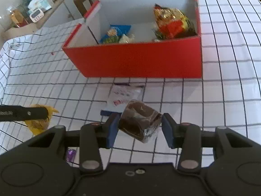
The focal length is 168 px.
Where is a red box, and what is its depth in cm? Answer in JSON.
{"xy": [144, 59], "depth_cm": 29.7}
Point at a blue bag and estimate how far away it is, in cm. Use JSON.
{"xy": [117, 32], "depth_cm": 43.4}
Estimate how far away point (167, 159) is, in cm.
24.0
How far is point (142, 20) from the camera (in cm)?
47.2
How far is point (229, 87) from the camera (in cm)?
28.4
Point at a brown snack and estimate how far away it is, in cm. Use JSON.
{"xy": [138, 123], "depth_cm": 13.4}
